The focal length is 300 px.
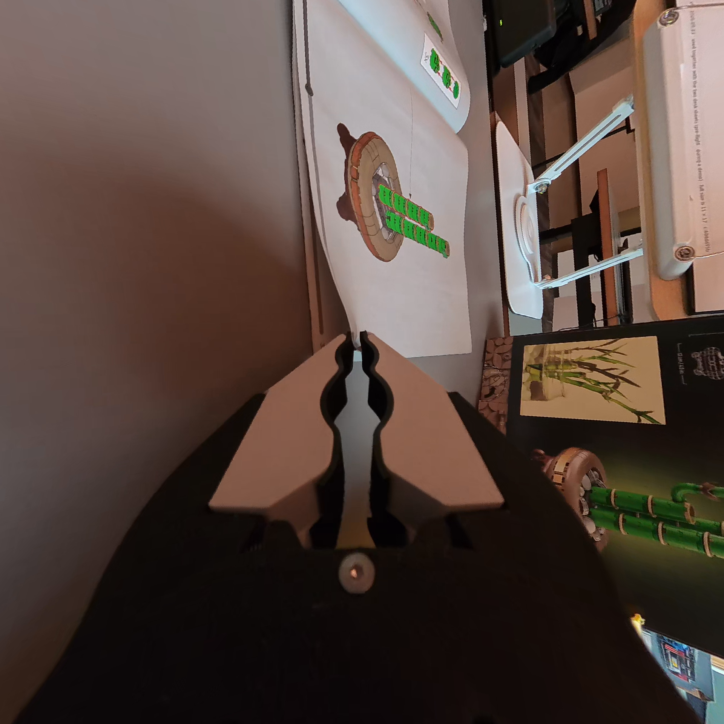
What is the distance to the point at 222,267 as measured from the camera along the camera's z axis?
4.41 inches

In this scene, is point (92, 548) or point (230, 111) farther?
point (230, 111)

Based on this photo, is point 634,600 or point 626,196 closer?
point 634,600

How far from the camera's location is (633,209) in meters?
4.566

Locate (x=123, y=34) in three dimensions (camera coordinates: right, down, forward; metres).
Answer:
(-0.073, -0.100, 0.093)

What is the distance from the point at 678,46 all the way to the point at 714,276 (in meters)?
0.184

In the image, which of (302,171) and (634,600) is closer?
(302,171)

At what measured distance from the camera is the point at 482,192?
1.018 ft

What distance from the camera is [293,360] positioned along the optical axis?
13.2 centimetres

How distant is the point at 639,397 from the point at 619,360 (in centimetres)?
2.9

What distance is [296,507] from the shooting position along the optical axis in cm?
6.7

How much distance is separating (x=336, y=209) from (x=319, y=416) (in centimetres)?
11.7

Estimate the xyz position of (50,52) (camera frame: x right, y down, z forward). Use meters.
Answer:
(-0.083, -0.083, 0.081)

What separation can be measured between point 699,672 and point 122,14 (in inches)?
91.42

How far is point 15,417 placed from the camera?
0.240 feet

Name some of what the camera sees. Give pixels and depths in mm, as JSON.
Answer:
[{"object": "booklet page", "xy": [391, 136], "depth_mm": 194}]

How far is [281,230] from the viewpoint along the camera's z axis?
131mm

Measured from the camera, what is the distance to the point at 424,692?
3.9cm
